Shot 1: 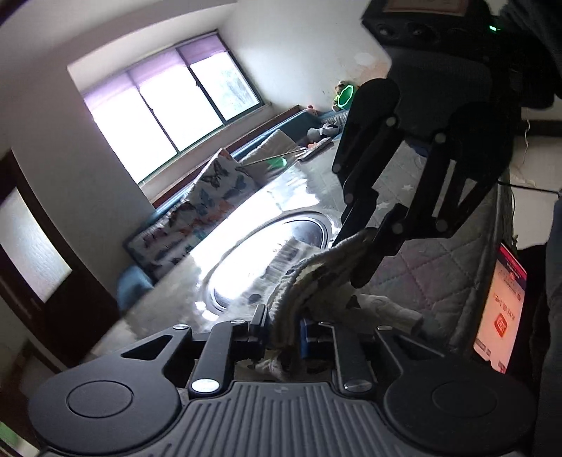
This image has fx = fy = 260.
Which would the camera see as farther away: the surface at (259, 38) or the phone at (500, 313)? the surface at (259, 38)
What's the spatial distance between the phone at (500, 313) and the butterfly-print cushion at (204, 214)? 6.4 feet
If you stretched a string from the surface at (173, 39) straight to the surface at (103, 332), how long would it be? 10.9 feet
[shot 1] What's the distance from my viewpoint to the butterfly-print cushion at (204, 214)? 6.3 feet
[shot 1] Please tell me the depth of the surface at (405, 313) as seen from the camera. 0.6 feet
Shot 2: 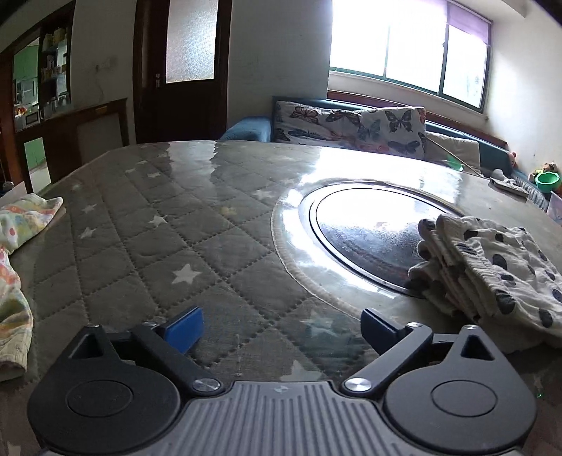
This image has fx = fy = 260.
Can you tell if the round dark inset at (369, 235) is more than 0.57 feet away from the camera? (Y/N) Y
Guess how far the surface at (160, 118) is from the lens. 6.6 feet
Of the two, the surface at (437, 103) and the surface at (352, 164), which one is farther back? the surface at (437, 103)
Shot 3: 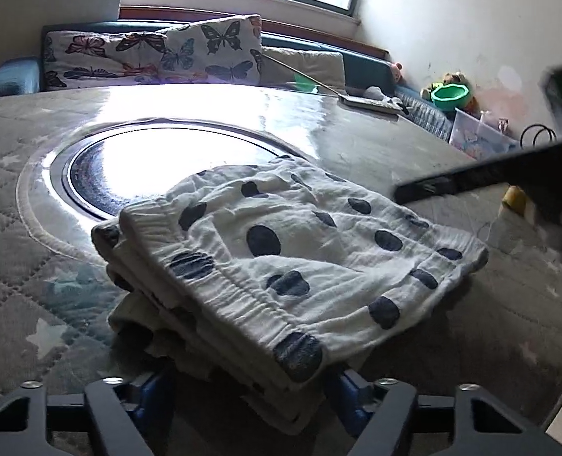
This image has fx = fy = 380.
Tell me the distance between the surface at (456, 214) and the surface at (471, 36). 7.5 feet
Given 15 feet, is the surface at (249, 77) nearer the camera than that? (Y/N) Y
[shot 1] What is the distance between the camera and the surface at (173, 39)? 7.3 feet
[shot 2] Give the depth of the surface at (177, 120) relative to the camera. 6.7 feet
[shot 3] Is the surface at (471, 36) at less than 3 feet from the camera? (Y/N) N
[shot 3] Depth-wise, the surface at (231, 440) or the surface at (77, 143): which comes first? the surface at (231, 440)
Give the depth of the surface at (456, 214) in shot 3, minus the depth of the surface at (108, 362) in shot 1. 1.2 feet
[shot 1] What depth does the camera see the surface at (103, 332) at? 6.2 feet
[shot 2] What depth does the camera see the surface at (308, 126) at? 5.4 feet
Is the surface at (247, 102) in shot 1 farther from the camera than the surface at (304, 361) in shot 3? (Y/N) Y
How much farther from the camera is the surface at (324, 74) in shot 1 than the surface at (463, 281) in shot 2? 6.7 feet
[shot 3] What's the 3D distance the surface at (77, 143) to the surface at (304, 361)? 1.2 feet
